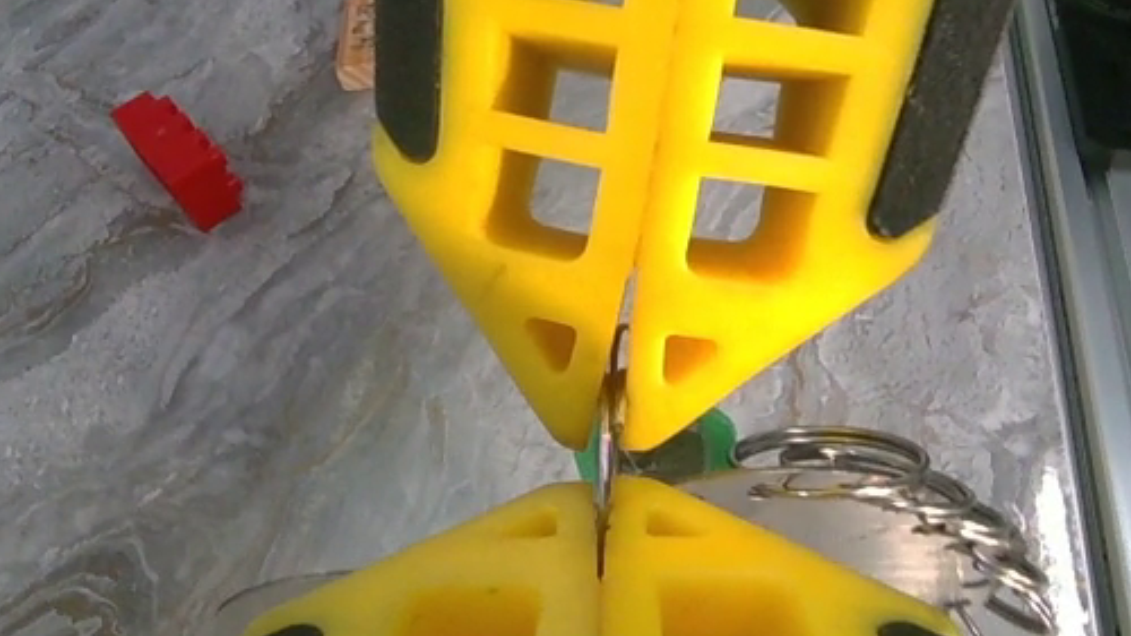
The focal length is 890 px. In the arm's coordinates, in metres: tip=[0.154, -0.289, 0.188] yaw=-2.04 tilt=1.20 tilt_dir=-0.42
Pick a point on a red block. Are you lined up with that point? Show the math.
Red block: at (186, 159)
Going straight down, the gripper lands: below the image
Error right in the image ≈ -0.183 m
Error up in the image ≈ 0.217 m
Image right, in the arm's axes = (cos(yaw), sin(yaw)) = (cos(-2.04), sin(-2.04)) = (-0.452, -0.892)
Image up, in the arm's axes = (-sin(yaw), cos(yaw)) = (0.892, -0.452)
Move = error right × image right + error up × image up = -0.183 × (-0.452, -0.892) + 0.217 × (0.892, -0.452) = (0.276, 0.065) m
Target = tip + move = (0.154, -0.289) + (0.276, 0.065) = (0.430, -0.224) m
Length of the move = √(0.276² + 0.065²) = 0.284 m
Lined up (within 0.02 m)? 0.284 ≥ 0.02, so no
